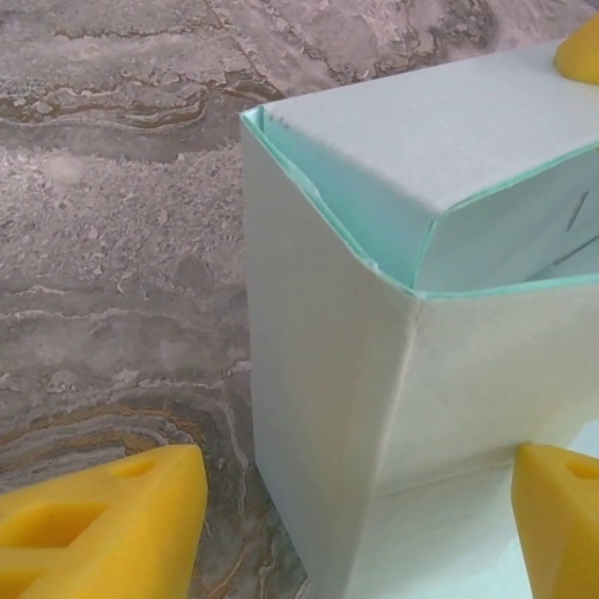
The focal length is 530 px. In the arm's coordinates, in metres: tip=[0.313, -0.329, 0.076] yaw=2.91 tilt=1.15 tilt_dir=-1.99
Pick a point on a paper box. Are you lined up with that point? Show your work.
Paper box: at (457, 302)
Going straight down, the gripper lands at: (358, 474)
Error right in the picture ≈ -0.005 m (measured in the arm's xy plane; from this camera angle, the point appears right of the landing spot)
Error up in the picture ≈ 0.006 m
Picture right, in the arm's axes = (cos(yaw), sin(yaw)) = (cos(2.91), sin(2.91)) = (-0.973, 0.230)
Picture up, in the arm's axes = (-sin(yaw), cos(yaw)) = (-0.230, -0.973)
Move = error right × picture right + error up × picture up = -0.005 × (-0.973, 0.230) + 0.006 × (-0.230, -0.973) = (0.003, -0.007) m
Target = tip + move = (0.313, -0.329) + (0.003, -0.007) = (0.316, -0.336) m
Length of the move = √(0.003² + (-0.007)²) = 0.008 m
Lined up (within 0.02 m)? 0.008 < 0.02, so yes
